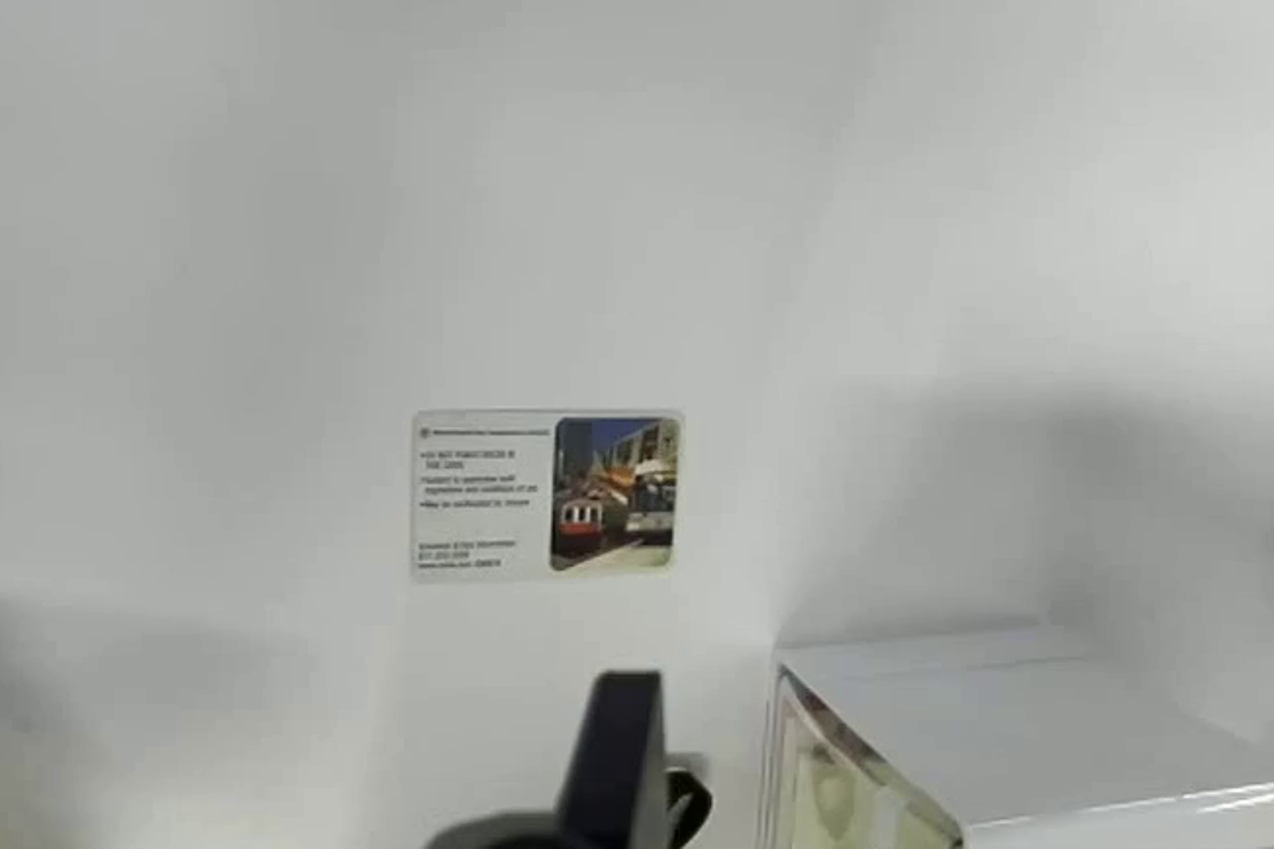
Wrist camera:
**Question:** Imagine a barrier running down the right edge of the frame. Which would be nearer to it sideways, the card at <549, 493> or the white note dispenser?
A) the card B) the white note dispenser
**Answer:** B) the white note dispenser

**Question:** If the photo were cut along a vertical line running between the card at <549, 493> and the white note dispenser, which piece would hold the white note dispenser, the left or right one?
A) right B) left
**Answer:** A) right

